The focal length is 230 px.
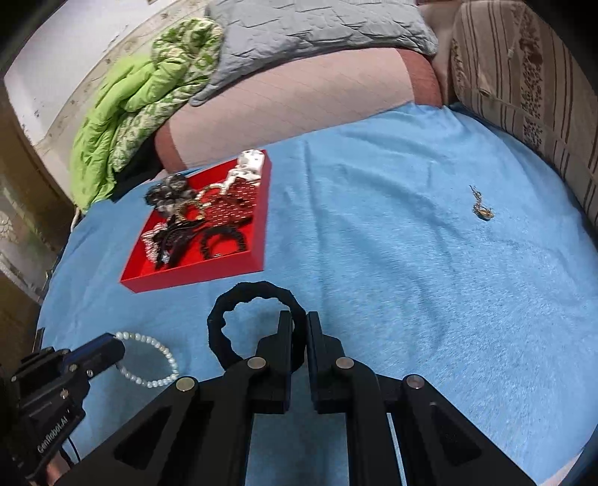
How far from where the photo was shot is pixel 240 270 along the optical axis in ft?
0.833

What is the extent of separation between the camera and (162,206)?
35.2 centimetres

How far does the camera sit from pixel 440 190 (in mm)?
243

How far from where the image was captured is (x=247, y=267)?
25.0 cm

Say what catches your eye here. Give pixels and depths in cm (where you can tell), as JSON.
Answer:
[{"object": "striped cushion", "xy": [523, 75]}, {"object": "black hair tie", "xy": [232, 322]}, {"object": "blue bedspread", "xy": [411, 262], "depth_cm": 20.3}]

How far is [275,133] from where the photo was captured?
0.494 m

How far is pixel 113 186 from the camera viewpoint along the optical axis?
0.593m

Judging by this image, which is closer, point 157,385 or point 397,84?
point 157,385

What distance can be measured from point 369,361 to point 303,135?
0.470 meters

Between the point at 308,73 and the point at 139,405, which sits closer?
the point at 139,405

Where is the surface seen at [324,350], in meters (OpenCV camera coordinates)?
(0.012, 0.038, 0.088)

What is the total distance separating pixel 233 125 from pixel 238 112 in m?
0.035

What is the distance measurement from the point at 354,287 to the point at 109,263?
1.600 feet

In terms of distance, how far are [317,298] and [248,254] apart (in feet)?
0.273

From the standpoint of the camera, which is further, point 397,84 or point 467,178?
point 397,84

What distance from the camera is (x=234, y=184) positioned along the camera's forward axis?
32.2 centimetres

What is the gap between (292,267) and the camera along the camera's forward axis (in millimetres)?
246

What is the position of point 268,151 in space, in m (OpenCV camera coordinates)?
(-0.056, -0.226, 0.451)
